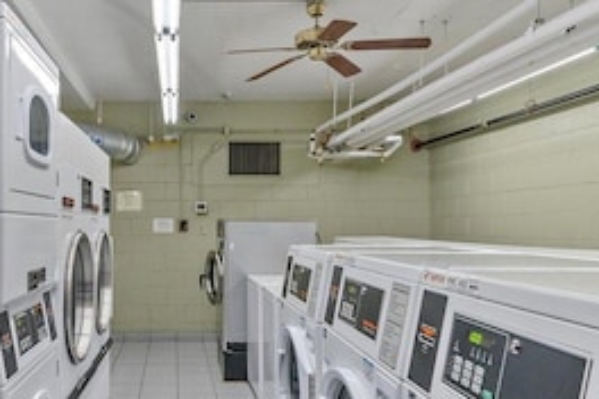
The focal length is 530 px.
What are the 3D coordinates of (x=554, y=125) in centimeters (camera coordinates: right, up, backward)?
(200, 59, -510)

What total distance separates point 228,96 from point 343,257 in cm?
453

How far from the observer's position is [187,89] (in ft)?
19.0

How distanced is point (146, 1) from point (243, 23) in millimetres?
820

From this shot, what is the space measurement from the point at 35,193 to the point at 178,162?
15.3 ft

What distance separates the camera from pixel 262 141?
646cm

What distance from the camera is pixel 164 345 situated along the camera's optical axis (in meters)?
5.83

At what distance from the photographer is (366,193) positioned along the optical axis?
6.83m

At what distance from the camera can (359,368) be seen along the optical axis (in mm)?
1581

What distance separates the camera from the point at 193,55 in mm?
4703

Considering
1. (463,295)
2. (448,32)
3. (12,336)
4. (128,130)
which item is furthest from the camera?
(128,130)

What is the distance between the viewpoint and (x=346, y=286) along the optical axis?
186 centimetres

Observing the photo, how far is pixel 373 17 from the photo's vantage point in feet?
13.8

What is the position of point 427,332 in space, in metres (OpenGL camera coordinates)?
(0.26, -0.30, -1.26)

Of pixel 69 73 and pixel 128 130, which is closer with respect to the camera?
pixel 69 73

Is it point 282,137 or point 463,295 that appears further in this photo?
point 282,137

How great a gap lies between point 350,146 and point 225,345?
8.19ft

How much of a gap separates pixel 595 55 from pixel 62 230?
4195 millimetres

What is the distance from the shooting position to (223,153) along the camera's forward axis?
6.34 metres

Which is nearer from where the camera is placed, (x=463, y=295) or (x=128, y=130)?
(x=463, y=295)

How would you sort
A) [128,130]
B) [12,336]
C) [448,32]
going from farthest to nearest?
[128,130]
[448,32]
[12,336]

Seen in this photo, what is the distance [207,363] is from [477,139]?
3.65m

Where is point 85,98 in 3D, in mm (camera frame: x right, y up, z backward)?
(-2340, 1086, -5380)
